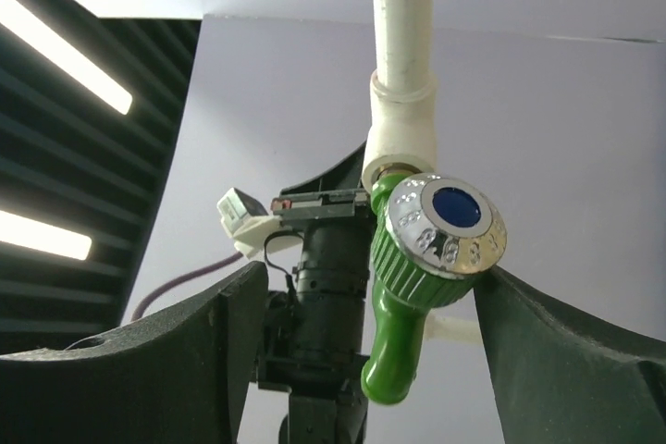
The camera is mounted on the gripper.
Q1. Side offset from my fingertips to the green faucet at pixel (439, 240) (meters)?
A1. 0.020 m right

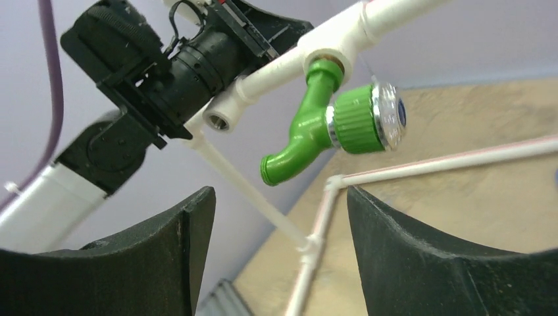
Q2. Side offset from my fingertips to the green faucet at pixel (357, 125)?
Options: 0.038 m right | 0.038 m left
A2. 0.038 m right

